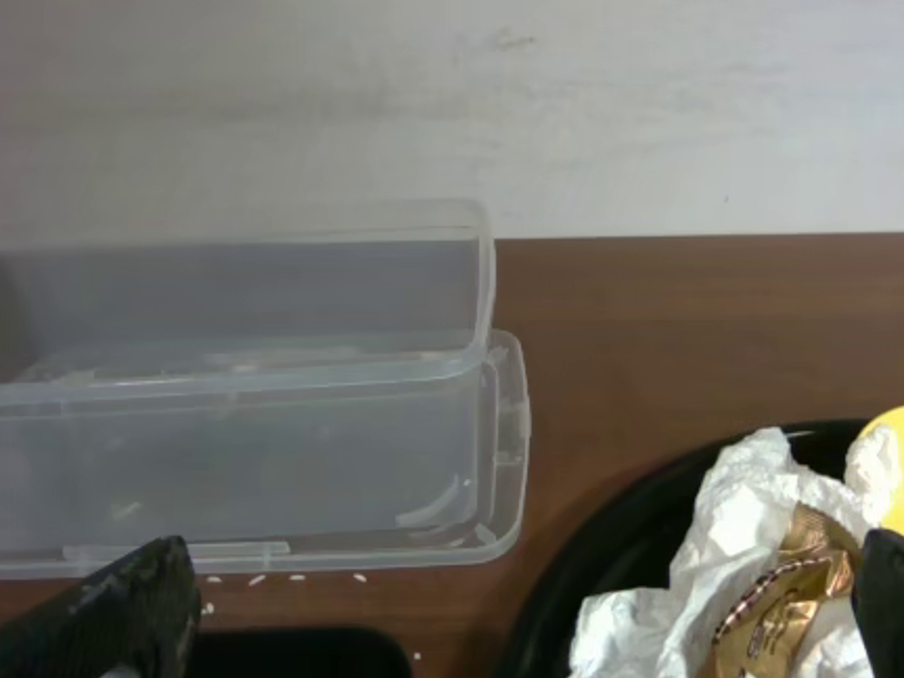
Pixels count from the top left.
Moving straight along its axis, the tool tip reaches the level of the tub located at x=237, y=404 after 15.0 cm.
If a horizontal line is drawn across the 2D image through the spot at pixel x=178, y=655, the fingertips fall above it.
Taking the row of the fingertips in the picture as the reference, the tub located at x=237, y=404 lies above it.
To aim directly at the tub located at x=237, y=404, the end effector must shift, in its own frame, down.
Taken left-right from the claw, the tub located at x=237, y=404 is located 11.2 cm to the left.
